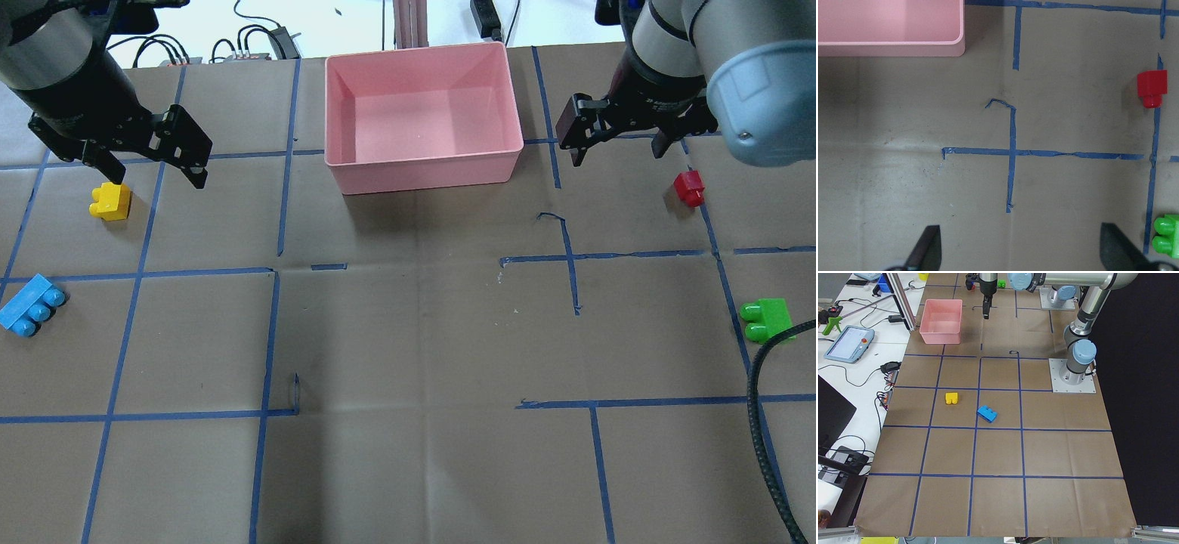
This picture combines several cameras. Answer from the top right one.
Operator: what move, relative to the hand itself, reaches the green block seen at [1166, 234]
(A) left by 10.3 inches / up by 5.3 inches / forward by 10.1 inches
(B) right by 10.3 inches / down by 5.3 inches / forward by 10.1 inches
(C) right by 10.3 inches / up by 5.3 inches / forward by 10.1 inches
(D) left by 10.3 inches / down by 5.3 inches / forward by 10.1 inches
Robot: (B)
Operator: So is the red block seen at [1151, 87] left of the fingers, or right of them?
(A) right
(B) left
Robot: (A)
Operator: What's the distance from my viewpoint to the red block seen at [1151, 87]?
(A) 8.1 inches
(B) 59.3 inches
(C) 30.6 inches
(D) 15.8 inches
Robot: (D)
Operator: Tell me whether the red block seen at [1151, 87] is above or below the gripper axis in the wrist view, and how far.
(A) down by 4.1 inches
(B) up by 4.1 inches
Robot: (B)
